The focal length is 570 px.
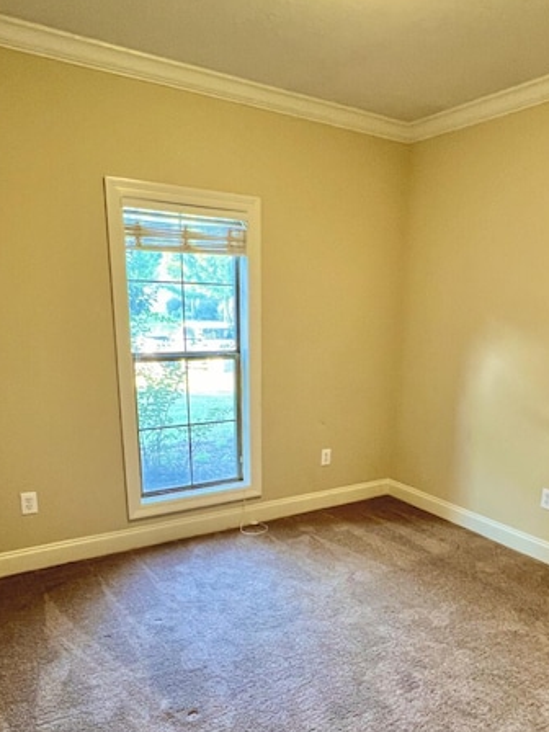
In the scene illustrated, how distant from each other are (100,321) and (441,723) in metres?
2.45

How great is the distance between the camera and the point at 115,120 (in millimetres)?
3106

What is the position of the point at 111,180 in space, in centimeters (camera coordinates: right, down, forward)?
(-78, -87, 310)

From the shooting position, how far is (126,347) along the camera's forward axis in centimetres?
316

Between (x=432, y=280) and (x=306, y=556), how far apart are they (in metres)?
1.99

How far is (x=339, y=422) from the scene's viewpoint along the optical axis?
395cm

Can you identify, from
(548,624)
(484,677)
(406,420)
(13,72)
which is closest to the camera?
(484,677)

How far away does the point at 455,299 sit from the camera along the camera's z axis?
3673mm

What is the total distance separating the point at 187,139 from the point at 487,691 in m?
3.02

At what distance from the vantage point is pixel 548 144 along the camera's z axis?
3.11m

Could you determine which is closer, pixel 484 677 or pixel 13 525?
pixel 484 677

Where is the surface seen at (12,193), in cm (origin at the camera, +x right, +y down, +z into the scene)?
(-118, -74, 290)

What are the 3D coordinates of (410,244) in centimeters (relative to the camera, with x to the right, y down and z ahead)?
(95, -78, 402)

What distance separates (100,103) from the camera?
10.1 ft

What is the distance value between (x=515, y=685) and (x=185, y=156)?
9.84 ft

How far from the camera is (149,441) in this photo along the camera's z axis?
3.40 m

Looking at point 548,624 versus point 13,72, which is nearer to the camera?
point 548,624

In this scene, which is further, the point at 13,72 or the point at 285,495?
the point at 285,495

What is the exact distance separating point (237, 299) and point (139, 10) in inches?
56.3

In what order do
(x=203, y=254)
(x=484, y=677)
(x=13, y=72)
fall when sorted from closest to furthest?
(x=484, y=677), (x=13, y=72), (x=203, y=254)

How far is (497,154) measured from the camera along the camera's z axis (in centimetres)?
341

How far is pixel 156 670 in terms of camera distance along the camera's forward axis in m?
2.14

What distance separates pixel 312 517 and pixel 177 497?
3.06 feet
